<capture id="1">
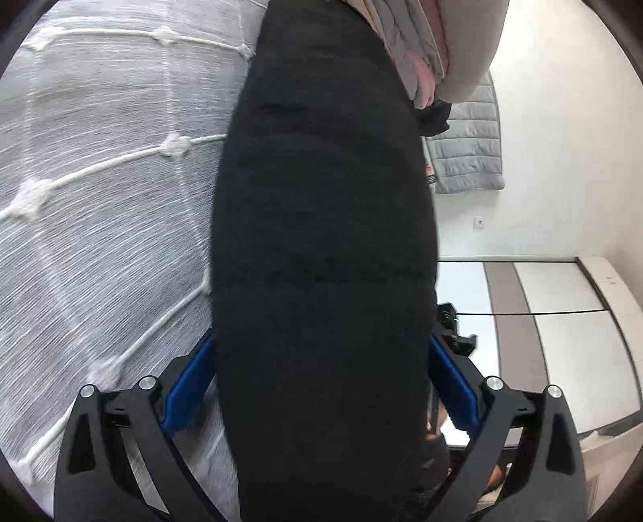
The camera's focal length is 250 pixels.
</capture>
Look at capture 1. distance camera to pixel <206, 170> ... 0.114 metres.
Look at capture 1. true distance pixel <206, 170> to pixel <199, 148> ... 0.013 metres.
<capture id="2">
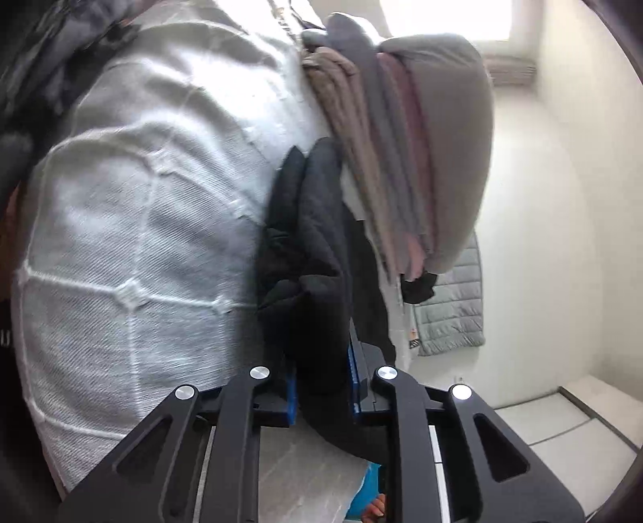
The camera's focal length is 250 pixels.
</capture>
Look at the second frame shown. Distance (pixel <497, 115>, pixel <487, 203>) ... 1.253 metres.
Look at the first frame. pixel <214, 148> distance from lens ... 0.117 metres.
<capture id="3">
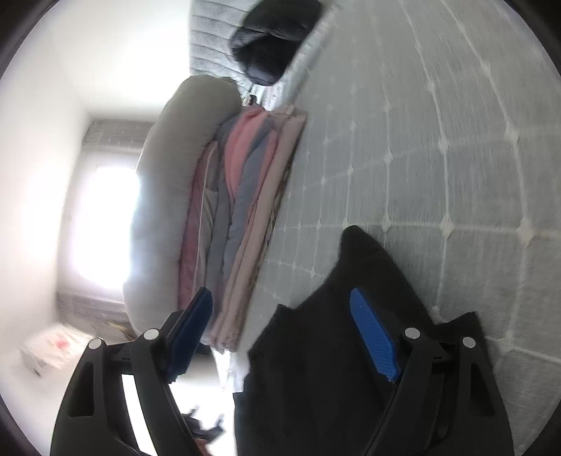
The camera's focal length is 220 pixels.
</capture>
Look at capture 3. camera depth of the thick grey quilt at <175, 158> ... 0.521 metres.
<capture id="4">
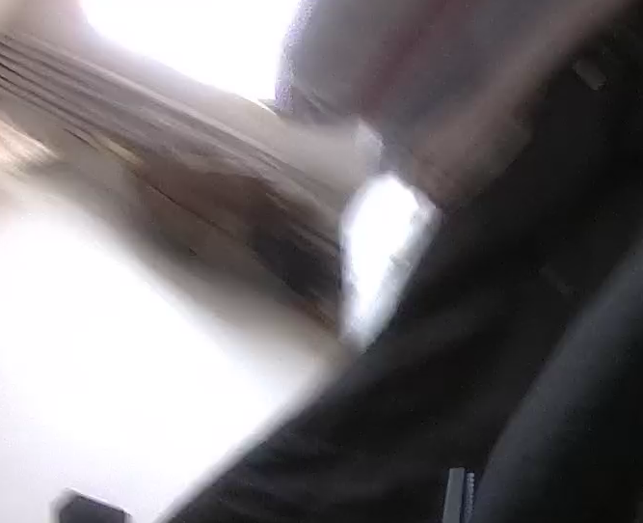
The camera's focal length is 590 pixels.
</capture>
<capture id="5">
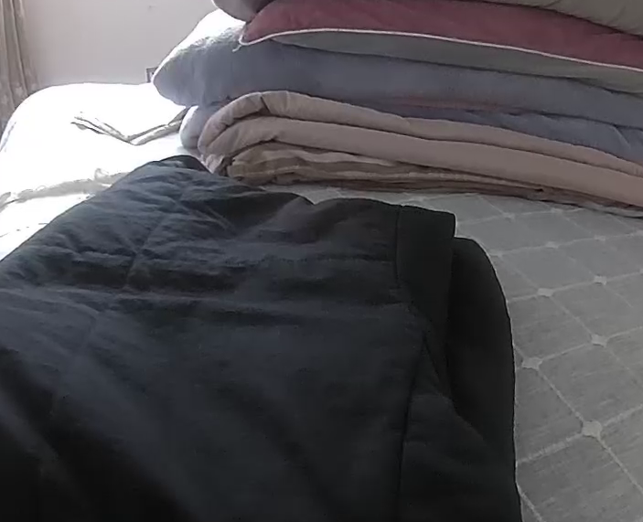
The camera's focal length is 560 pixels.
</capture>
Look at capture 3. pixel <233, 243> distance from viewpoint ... 0.667 metres.
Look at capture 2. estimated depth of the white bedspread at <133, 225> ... 0.100 metres.
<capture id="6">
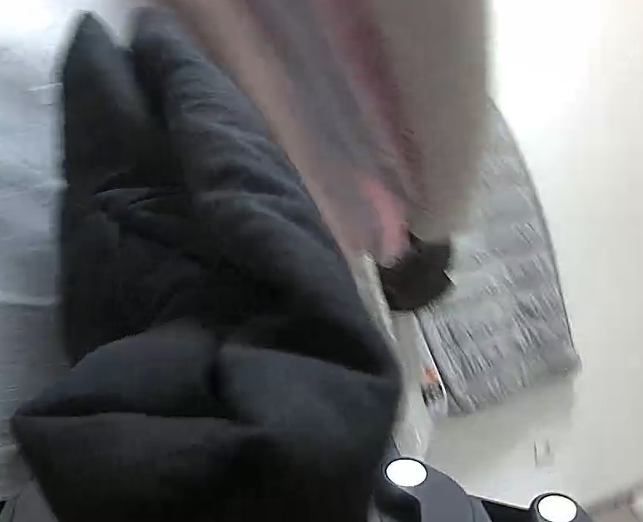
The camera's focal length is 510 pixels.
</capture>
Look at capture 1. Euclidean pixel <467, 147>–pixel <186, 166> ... 2.103 metres.
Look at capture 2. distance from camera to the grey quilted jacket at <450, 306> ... 1.930 metres.
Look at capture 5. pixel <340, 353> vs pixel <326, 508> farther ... Pixel <340, 353>.
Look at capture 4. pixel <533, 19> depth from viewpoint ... 0.893 metres.
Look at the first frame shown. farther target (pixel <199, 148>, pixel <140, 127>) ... Pixel <199, 148>.
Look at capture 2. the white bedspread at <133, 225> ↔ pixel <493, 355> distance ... 2.557 metres.
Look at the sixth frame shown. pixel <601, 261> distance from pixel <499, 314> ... 0.582 metres.
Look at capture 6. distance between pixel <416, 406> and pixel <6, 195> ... 1.560 metres.
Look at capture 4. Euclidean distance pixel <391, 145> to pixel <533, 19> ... 0.399 metres.
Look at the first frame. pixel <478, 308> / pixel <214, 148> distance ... 1.894 metres.
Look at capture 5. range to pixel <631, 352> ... 0.414 metres.
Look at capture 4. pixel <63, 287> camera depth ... 2.163 metres.
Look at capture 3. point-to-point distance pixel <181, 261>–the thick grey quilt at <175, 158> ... 0.352 metres.
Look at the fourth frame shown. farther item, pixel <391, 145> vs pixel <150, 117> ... Pixel <150, 117>.
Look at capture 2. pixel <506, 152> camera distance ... 1.931 metres.
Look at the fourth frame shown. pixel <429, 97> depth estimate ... 1.075 metres.
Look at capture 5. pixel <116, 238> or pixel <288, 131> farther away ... Pixel <288, 131>.
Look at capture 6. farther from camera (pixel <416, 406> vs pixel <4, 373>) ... Pixel <416, 406>.
